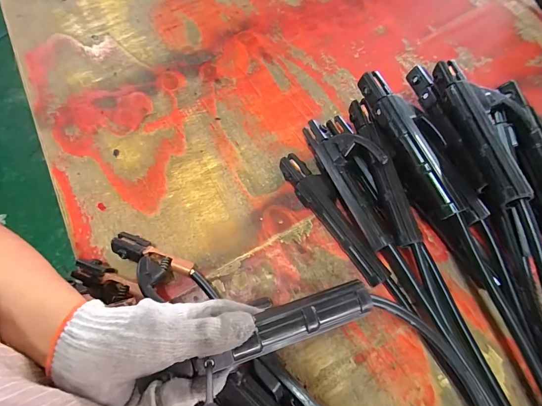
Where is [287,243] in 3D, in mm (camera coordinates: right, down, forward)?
(21, 53, 382)

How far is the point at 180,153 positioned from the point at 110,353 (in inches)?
11.63

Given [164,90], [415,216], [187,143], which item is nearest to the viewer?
[415,216]

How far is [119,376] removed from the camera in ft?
0.675

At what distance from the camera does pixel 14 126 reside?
161.5 cm

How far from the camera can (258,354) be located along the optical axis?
242mm

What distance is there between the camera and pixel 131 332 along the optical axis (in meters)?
0.212

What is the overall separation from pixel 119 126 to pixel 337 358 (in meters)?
0.446

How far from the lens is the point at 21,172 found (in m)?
1.606

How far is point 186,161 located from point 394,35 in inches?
16.95

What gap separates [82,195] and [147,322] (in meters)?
0.282

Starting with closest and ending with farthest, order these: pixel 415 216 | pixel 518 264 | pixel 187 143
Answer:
pixel 518 264
pixel 415 216
pixel 187 143

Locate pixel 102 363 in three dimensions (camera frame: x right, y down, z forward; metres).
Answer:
(-0.115, 0.110, 0.203)

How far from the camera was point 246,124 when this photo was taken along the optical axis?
458mm

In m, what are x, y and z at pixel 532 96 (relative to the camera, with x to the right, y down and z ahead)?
(0.407, -0.167, 0.463)

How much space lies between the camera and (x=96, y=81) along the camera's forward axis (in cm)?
51.0

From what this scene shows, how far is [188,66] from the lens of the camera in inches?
20.24

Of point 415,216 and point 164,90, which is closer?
point 415,216

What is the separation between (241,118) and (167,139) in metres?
0.116

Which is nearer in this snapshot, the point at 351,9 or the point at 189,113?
the point at 189,113

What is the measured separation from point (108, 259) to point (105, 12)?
500 mm

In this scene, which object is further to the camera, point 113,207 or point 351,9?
point 351,9

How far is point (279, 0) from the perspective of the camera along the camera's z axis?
581 millimetres
